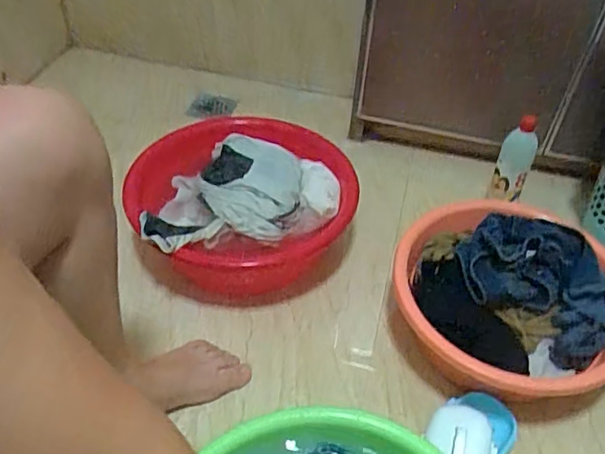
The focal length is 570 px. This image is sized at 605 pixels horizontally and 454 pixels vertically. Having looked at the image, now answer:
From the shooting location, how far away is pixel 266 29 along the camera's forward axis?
116.6 cm

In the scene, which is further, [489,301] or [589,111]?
[589,111]

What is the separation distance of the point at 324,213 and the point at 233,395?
32.0cm

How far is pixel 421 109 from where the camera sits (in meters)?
1.12

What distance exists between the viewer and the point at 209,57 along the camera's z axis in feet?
4.47

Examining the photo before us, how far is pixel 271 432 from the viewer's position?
2.063 feet

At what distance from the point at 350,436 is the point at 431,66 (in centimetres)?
65.3

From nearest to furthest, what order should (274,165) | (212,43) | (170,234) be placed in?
(170,234)
(274,165)
(212,43)

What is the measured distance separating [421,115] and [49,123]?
0.82m

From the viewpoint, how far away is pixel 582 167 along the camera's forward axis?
1118 millimetres

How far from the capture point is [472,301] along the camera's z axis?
80.3 cm

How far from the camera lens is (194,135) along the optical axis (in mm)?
1050

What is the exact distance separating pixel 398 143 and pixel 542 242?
49.3 cm

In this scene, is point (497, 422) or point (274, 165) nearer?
point (497, 422)

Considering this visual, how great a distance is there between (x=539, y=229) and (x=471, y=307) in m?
0.15

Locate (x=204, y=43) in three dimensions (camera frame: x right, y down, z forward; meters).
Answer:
(-0.221, -0.418, 1.316)

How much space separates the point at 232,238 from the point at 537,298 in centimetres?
45.9

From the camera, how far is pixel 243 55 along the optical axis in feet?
4.25

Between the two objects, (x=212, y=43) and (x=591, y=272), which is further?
(x=212, y=43)

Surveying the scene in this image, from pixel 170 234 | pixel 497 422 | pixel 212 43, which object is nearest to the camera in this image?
pixel 497 422

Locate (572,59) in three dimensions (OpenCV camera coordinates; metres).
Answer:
(0.434, -0.270, 0.895)

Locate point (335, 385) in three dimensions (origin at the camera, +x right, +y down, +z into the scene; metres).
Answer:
(0.051, 0.238, 0.847)

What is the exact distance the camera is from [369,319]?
2.952ft
